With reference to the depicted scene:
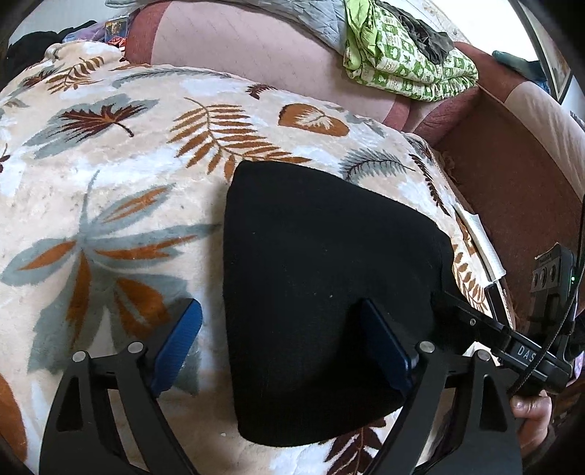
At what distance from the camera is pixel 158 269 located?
0.391 ft

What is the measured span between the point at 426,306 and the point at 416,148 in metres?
0.544

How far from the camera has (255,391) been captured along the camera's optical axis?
0.088 metres

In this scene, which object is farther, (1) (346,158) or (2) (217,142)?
(1) (346,158)

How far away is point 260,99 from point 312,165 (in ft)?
0.546

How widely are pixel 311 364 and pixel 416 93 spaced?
65.7cm

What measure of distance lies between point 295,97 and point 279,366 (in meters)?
0.446

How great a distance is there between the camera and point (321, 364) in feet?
0.317

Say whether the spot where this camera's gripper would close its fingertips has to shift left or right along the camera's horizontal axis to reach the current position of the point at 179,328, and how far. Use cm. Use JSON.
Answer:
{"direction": "left", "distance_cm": 4.3}

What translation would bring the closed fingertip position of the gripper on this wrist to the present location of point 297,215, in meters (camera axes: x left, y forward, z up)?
(-0.010, 0.001, 0.049)

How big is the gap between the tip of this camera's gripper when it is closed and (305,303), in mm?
26

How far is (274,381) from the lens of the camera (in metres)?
0.090

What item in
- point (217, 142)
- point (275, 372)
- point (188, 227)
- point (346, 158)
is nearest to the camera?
point (275, 372)

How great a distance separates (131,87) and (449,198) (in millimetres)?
645

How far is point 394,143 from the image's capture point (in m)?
0.430

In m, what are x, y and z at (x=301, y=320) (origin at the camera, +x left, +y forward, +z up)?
(-0.010, 0.104, -0.040)

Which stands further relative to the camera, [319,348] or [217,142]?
[217,142]

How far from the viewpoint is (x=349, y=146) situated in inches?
12.50

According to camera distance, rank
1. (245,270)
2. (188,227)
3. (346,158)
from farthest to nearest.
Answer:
(346,158) > (188,227) > (245,270)

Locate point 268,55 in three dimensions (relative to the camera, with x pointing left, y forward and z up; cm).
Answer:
(2.7, 36.9, 40.0)

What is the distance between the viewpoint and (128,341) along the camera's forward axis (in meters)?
0.089

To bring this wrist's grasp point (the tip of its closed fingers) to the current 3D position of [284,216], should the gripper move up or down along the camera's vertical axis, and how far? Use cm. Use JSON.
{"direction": "up", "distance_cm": 4.8}

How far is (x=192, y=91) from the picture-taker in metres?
0.256

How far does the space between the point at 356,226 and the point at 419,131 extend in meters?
0.670

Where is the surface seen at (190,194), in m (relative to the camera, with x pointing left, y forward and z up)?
(0.068, 0.158, 0.033)

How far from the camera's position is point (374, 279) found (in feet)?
0.413
